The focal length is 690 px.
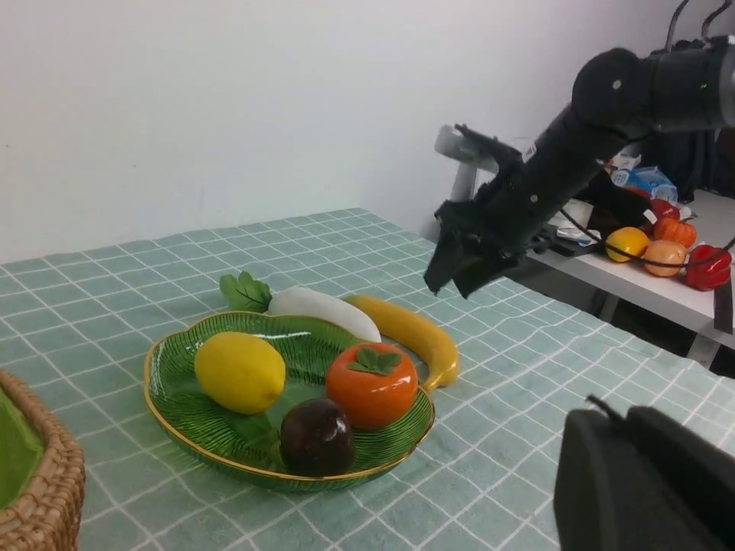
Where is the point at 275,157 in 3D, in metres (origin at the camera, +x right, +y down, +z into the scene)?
(-0.131, -0.168, 0.982)

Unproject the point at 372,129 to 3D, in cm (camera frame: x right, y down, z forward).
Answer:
(0.8, -23.5, 111.8)

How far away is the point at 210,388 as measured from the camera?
22.33 inches

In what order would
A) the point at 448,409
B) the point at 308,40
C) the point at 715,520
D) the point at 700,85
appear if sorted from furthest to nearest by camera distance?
the point at 308,40 > the point at 448,409 > the point at 700,85 > the point at 715,520

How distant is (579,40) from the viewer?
58.78 inches

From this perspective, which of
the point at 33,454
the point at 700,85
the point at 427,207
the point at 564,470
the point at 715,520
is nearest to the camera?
the point at 715,520

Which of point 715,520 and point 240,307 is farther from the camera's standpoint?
point 240,307

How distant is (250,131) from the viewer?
928 millimetres

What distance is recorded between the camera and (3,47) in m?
0.658

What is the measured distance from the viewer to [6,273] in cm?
72.5

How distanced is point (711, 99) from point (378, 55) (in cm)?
64.5

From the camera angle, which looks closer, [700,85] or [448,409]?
[700,85]

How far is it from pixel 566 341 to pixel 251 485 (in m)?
0.485

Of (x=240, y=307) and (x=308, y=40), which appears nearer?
(x=240, y=307)

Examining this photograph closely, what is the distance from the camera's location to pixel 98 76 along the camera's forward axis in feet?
2.423

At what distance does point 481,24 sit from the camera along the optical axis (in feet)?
3.945

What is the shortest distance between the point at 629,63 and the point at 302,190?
618 millimetres

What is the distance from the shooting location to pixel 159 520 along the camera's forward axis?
46.1 cm

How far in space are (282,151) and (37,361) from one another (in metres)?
0.495

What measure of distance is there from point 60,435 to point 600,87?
43.5 cm

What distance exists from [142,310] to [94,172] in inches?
7.36

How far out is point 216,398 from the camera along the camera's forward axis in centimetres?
56.9

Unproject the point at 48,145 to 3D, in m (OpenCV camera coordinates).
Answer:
(-0.340, -0.139, 0.732)
